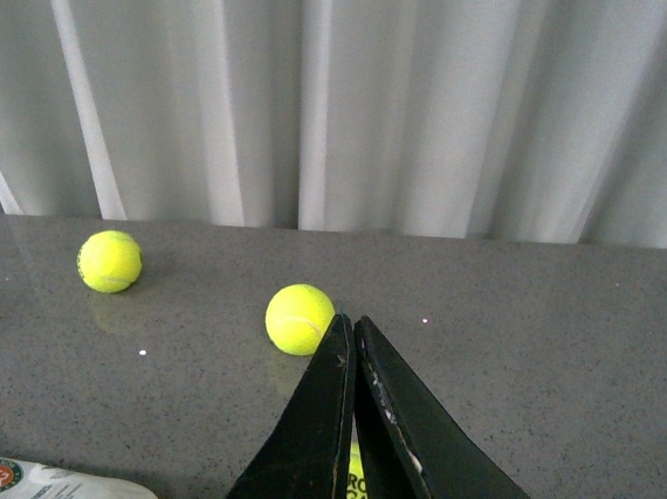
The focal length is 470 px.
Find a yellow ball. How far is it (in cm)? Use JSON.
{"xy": [109, 260], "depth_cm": 50.0}
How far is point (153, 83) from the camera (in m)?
0.57
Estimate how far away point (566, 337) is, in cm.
48.7
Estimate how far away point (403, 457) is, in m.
0.06
